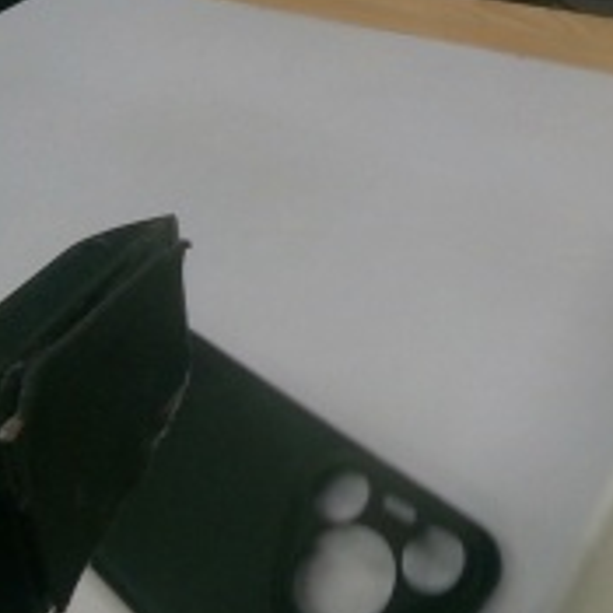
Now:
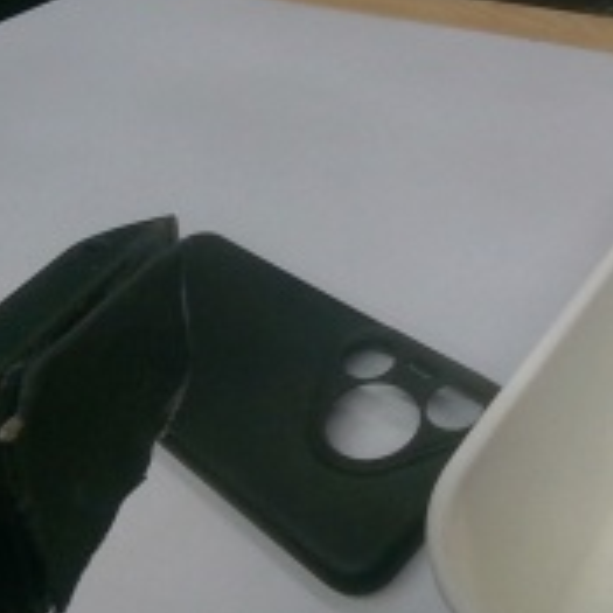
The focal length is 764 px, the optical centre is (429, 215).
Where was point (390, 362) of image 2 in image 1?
[365, 497]
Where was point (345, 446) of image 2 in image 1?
[312, 611]
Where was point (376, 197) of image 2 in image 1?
[349, 266]
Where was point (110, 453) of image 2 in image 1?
on the gripper
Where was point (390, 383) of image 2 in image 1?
[364, 526]
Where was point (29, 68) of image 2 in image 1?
out of view
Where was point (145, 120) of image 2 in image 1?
[103, 166]
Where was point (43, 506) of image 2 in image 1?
on the gripper
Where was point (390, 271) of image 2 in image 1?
[365, 364]
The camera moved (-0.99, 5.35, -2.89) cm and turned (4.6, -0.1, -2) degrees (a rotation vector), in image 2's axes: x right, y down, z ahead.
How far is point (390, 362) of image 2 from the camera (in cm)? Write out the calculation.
Match in image 1: (365, 497)
Lens distortion: small
With the camera's turn undone = (365, 497) rotated by (-4.6, 0.1, 2) degrees = (353, 566)
Parallax in y = 566 − 362 = 204 px
Pixels from centre = 566 − 215 = 351 px
Depth = (focal length × move down − pixels from centre × move ahead) ÷ parallax = (764 × 5.35 − 351 × (-2.89)) ÷ 204 = (4087.4 − (-1014.39)) ÷ 204 = 5101.79 ÷ 204 = 25.0 cm
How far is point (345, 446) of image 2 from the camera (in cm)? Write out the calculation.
Match in image 1: (312, 611)
Lens distortion: small
With the camera's turn undone = (312, 611) rotated by (-4.6, 0.1, 2) degrees = (292, 688)
Parallax in y = 688 − 446 = 242 px
Pixels from centre = 688 − 215 = 473 px
Depth = (focal length × move down − pixels from centre × move ahead) ÷ parallax = (764 × 5.35 − 473 × (-2.89)) ÷ 242 = (4087.4 − (-1366.97)) ÷ 242 = 5454.37 ÷ 242 = 22.5 cm
